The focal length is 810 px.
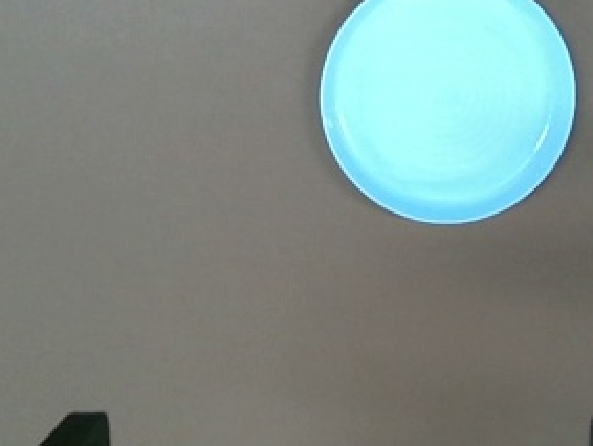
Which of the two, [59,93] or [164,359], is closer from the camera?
[59,93]

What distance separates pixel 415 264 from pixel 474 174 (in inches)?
3.34

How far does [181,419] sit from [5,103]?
0.280m

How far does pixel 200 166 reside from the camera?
2.061ft

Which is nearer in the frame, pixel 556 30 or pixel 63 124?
pixel 556 30

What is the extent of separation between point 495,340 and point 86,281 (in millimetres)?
322

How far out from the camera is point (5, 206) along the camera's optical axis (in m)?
0.651

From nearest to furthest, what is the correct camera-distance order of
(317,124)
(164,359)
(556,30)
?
(556,30)
(317,124)
(164,359)

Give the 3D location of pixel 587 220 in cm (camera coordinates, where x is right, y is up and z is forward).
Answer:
(22.5, 0.1, 60.8)

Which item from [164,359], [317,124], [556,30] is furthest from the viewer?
[164,359]

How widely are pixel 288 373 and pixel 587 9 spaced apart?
364 millimetres

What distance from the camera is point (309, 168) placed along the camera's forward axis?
0.620 meters

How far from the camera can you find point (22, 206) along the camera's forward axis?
64.9 centimetres

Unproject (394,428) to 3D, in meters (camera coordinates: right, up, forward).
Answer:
(0.080, -0.164, 0.663)

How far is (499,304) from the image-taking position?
63.0 centimetres

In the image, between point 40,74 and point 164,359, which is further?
point 164,359

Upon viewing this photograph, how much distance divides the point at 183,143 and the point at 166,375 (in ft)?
0.612

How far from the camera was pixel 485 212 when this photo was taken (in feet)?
1.956

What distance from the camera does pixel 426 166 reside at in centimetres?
60.2

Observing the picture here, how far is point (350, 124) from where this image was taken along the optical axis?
60.1 cm

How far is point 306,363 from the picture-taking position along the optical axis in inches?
25.86

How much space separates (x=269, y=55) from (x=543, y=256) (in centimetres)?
26.1

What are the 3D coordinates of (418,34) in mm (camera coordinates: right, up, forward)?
(89, 138, 582)
